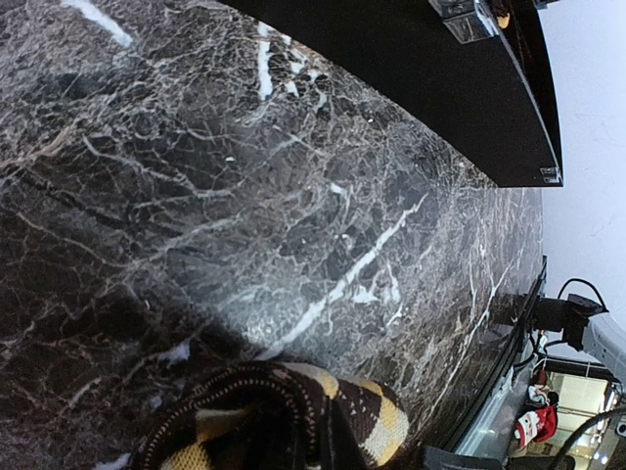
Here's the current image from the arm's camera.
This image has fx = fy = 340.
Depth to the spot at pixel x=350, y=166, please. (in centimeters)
15.5 centimeters
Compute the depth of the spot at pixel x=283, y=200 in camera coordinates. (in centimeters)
12.9 centimeters
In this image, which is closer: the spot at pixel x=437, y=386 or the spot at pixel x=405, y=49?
the spot at pixel x=405, y=49
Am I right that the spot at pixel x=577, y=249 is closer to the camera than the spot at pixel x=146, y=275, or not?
nope
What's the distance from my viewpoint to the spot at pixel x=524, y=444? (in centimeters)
56.5 centimeters
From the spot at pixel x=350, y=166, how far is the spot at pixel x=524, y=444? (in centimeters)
82.7 centimeters
